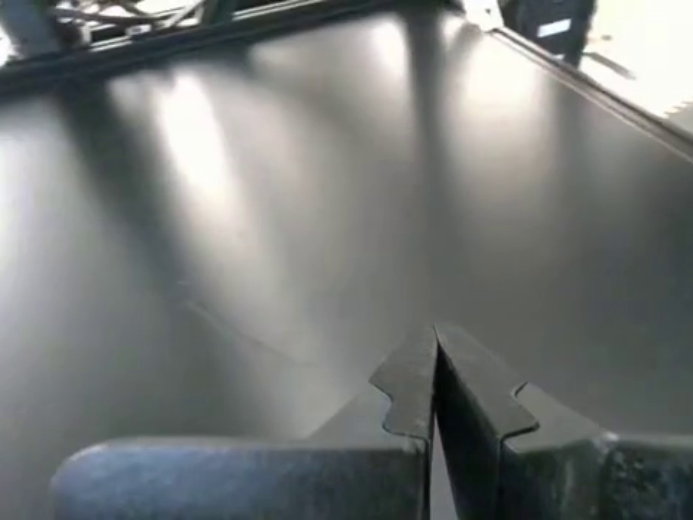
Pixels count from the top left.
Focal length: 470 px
**Question:** nearer the camera? the surface at (575, 103) or the surface at (687, 218)
Format: JSON
**Answer:** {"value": "surface at (687, 218)"}

**Question:** How much distance lies between the surface at (575, 103) and the surface at (422, 377), point to point in millimetres? Format: JSON
**Answer:** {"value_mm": 314}

**Question:** Need depth of the surface at (97, 361) from the camera. Give it in millimetres. Format: JSON
**Answer:** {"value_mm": 212}

**Question:** Order the surface at (137, 475) and the surface at (422, 377) by distance to the camera: which is closest? Format: JSON
**Answer:** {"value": "surface at (137, 475)"}

